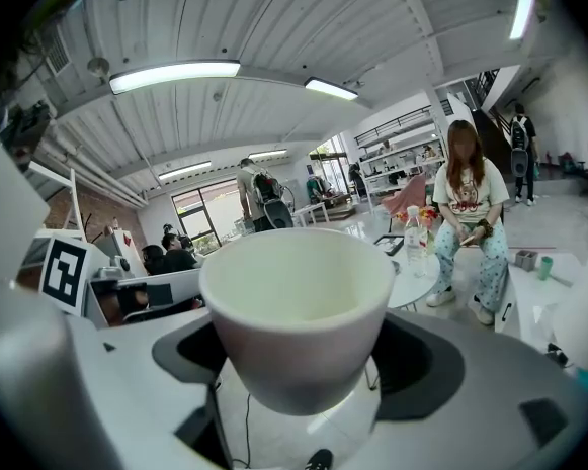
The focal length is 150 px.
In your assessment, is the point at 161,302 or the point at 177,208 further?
the point at 177,208

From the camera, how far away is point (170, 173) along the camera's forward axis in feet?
8.47

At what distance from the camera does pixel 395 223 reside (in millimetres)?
2635

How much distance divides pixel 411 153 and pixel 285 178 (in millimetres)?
4024

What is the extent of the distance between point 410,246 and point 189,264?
2127 millimetres

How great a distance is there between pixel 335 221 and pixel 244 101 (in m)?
3.79

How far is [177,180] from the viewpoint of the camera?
153.07 inches

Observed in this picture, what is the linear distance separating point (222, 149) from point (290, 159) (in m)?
3.09

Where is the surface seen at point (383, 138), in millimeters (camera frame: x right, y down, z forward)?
(2095, -2280, 2952)

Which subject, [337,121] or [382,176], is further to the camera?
[337,121]

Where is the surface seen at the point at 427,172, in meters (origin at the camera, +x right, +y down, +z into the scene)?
(2.832, -1.337, 2.482)

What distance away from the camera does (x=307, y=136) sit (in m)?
4.08

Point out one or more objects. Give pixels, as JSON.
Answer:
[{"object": "cup", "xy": [298, 310]}]

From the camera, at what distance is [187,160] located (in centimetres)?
308.8

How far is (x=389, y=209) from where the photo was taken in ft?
7.40

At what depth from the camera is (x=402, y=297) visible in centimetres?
36.3

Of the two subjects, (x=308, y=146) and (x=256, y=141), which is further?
(x=308, y=146)

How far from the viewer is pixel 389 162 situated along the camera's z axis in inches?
120.46
